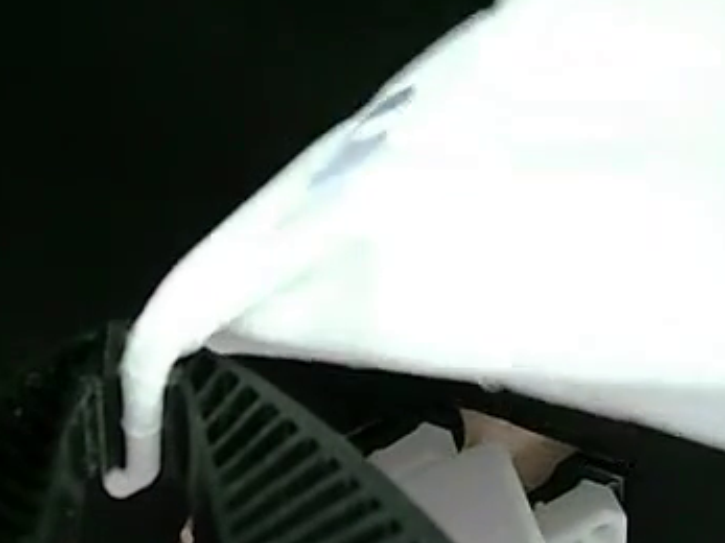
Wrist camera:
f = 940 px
Q1. What's the z-distance of the spot at column 111, row 63 from the camera? (in centimetres) Number only.
A1. 22.2

Q2. For the spot at column 333, row 107 and the spot at column 253, row 512, which is farther from the camera?
A2. spot at column 333, row 107

Q3. Range to the spot at column 214, row 483? (in centimetres) Number only.
A3. 10.0

Q4. Camera distance of the spot at column 72, row 46? (in centimetres) Number only.
A4. 22.0

Q5. Guess how far the spot at column 260, row 399 is from the lens. (in centimetres) Number only.
A5. 11.2

